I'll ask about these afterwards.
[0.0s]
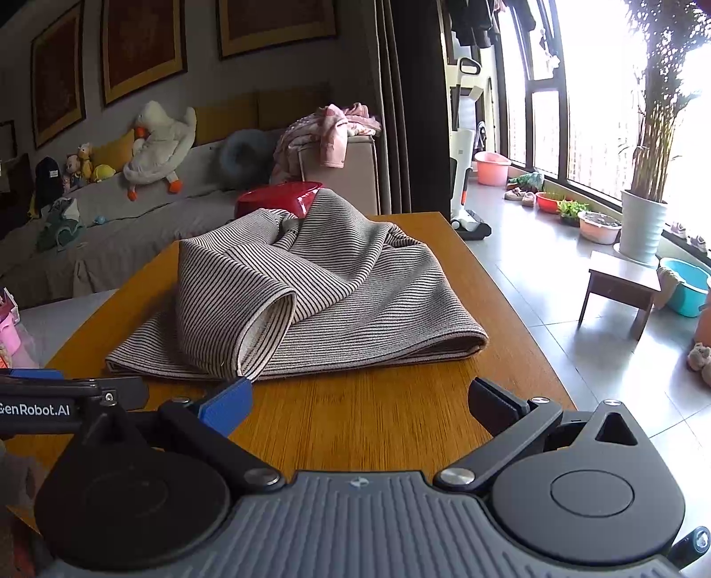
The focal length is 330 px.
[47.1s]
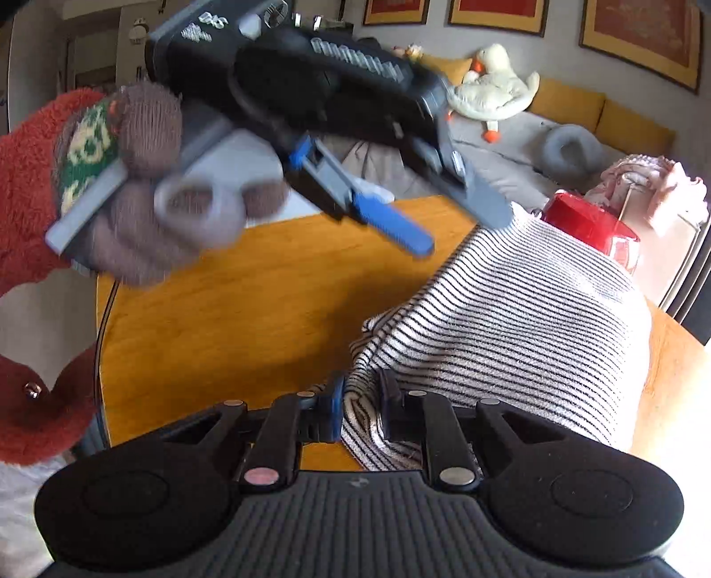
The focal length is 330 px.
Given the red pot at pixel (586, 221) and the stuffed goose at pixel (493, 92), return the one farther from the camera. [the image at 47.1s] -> The stuffed goose.
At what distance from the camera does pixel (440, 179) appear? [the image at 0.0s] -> Approximately 1.50 m.
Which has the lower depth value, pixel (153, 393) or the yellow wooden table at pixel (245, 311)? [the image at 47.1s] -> Pixel (153, 393).
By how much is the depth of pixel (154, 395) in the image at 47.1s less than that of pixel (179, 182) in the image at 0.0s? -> 1.35 m.
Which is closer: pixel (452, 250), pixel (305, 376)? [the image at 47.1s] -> Pixel (305, 376).
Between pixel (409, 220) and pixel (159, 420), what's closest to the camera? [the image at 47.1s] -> Pixel (159, 420).
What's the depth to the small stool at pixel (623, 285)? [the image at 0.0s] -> Approximately 0.95 m.
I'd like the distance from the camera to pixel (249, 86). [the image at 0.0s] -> Approximately 1.50 m.
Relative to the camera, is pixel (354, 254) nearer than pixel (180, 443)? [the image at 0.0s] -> Nope.
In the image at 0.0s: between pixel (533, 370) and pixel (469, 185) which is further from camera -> Pixel (469, 185).
